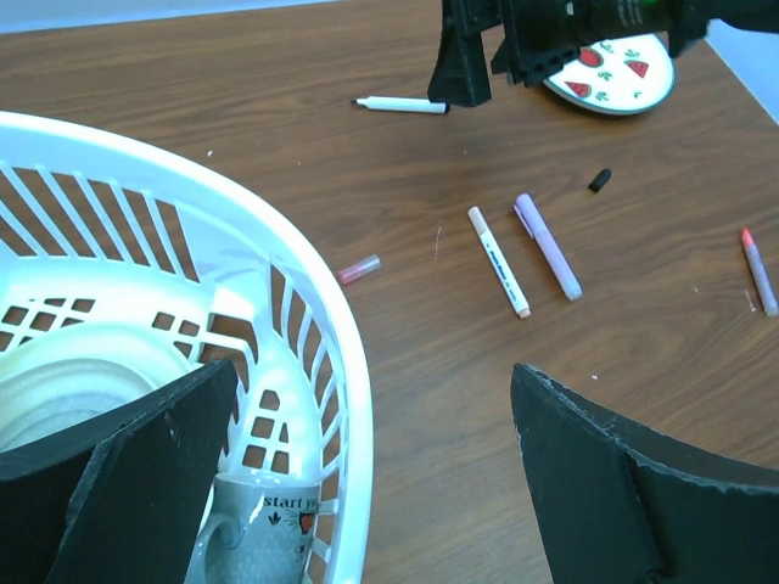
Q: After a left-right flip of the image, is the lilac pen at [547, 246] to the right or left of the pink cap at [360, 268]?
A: Left.
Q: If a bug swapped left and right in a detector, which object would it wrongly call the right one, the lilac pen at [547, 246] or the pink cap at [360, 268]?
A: The pink cap.
